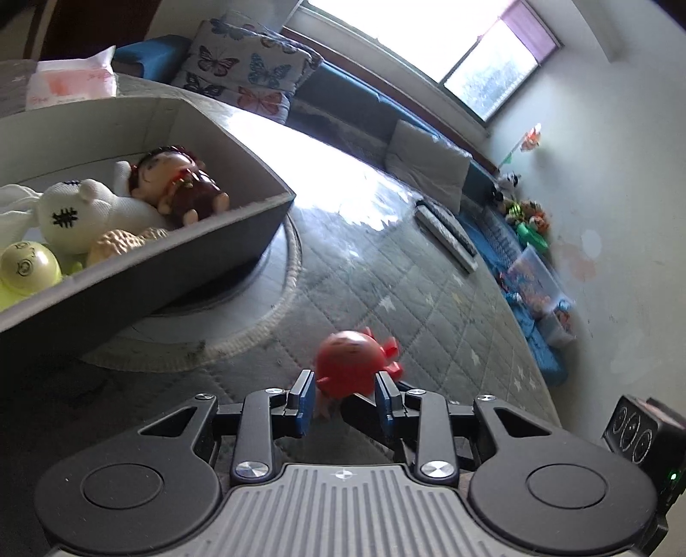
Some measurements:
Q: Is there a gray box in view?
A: Yes
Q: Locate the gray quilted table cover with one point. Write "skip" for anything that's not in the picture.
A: column 429, row 309
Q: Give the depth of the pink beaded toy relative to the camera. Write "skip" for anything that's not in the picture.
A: skip
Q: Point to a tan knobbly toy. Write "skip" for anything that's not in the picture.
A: column 120, row 244
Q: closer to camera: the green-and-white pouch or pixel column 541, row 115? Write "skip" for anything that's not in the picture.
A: skip
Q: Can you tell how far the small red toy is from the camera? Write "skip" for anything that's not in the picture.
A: 19.8 cm
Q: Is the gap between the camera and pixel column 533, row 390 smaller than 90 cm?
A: Yes
